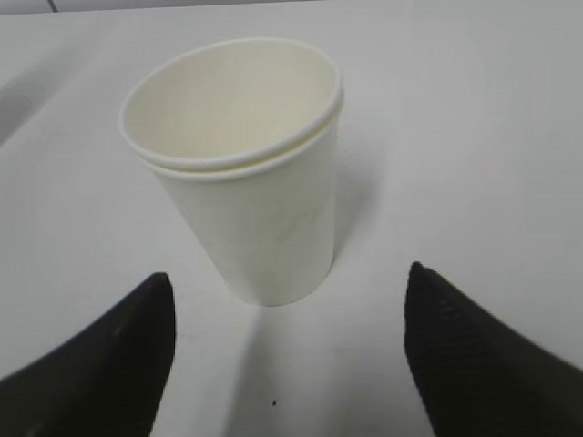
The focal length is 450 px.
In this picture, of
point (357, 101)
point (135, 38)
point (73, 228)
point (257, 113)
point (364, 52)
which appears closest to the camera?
point (257, 113)

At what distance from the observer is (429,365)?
0.104 meters

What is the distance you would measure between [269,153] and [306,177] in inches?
0.76

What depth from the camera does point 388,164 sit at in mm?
240

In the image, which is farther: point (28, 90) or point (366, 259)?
point (28, 90)

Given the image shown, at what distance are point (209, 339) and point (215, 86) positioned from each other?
10.1 centimetres

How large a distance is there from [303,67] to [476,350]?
11.2 centimetres

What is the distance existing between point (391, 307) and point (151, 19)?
0.395m

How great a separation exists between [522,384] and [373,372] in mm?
96

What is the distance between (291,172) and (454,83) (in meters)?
0.192

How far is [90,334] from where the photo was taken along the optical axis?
86 millimetres

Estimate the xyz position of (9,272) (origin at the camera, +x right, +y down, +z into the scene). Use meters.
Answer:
(-0.143, 0.036, 0.228)

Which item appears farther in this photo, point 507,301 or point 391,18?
point 391,18

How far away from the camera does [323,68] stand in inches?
5.92

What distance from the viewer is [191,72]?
0.170 metres

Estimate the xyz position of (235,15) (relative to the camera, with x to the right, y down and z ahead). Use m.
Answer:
(-0.055, -0.177, 0.425)

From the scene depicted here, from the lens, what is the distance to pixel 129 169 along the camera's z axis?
0.900ft

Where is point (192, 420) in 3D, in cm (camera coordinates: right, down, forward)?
(-3.6, 7.7, 15.9)

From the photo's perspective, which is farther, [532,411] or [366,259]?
[366,259]

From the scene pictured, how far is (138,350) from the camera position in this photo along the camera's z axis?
9.4 cm

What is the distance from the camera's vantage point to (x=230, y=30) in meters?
0.401

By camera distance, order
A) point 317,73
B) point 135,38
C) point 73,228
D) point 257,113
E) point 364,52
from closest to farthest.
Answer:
point 317,73
point 257,113
point 73,228
point 364,52
point 135,38

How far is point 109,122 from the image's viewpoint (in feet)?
1.048
